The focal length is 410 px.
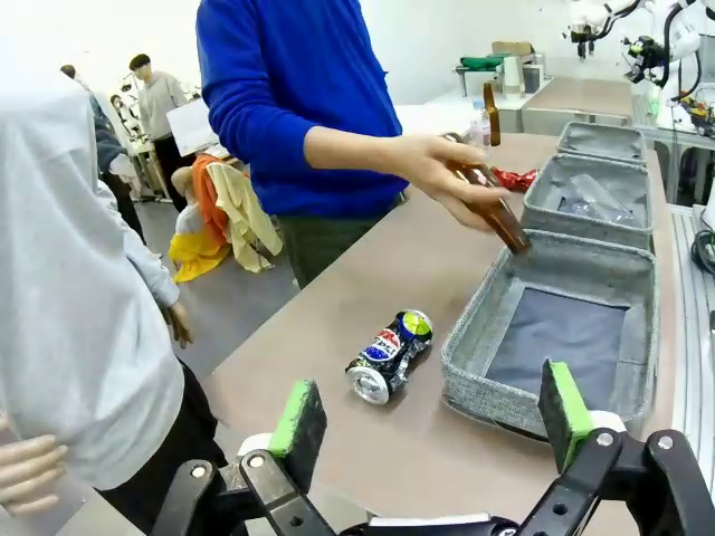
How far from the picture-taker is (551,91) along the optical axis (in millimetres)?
2292

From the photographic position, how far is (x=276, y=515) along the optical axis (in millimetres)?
80

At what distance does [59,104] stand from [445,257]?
618 millimetres

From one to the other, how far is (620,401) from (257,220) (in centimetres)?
226.8

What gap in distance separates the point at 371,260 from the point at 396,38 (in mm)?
3742

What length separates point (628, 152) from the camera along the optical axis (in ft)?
2.956

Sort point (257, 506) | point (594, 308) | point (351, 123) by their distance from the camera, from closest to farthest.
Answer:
point (257, 506) → point (594, 308) → point (351, 123)

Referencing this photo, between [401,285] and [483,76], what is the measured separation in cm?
224.6

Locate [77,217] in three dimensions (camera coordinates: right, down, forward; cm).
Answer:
(-28.3, -5.8, 33.9)

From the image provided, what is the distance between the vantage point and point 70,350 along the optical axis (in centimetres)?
30.2

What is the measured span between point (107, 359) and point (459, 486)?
1.237 ft

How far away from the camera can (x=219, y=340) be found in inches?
81.55

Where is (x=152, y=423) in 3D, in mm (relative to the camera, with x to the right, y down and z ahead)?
(-215, 157, 368)

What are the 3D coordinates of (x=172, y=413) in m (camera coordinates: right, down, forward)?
(-0.204, 0.154, 0.396)

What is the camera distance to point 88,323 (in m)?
0.330

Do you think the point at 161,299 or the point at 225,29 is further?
the point at 225,29

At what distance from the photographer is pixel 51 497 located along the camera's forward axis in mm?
254

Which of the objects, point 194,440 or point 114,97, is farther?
point 114,97

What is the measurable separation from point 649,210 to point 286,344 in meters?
0.631

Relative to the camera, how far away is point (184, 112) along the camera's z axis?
256.1 cm

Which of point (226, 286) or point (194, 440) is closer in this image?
point (194, 440)

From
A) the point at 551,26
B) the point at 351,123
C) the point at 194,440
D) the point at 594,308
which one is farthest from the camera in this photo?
the point at 551,26

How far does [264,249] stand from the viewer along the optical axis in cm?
265.7
